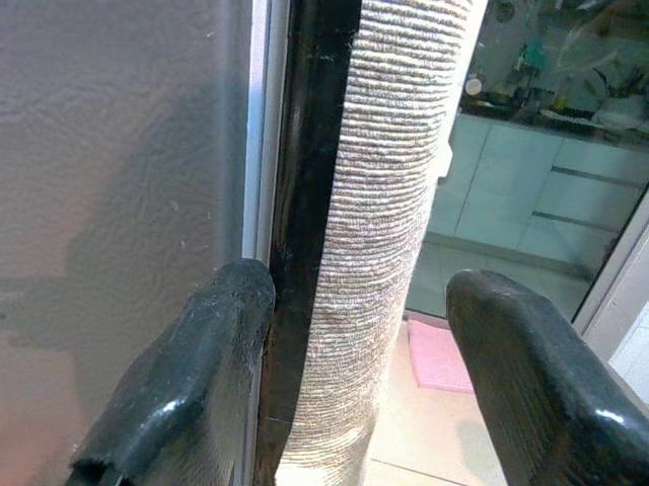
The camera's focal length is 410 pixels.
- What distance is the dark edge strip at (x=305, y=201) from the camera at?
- 8.8 cm.
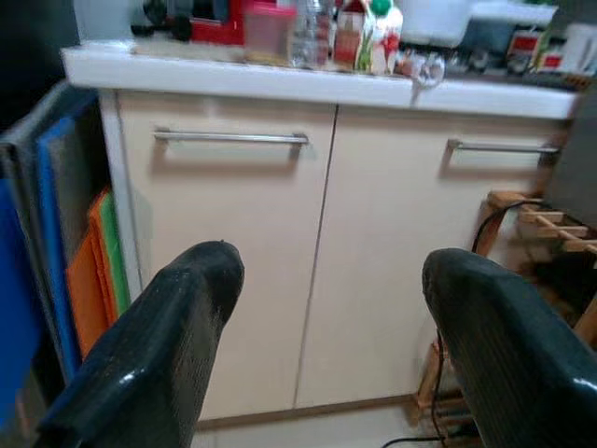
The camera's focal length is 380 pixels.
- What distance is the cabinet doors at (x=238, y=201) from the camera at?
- 56.0 cm.
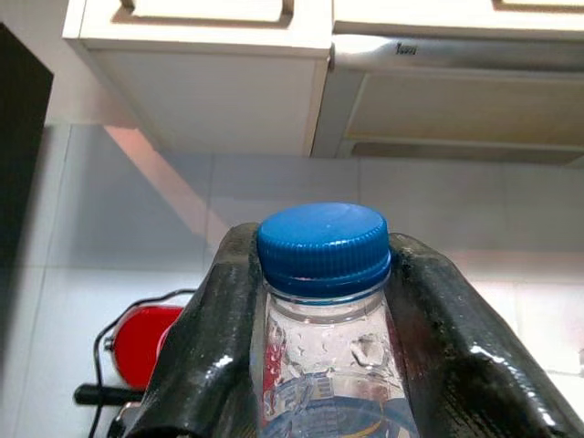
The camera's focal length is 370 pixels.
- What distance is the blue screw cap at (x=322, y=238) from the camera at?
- 7.4 cm.
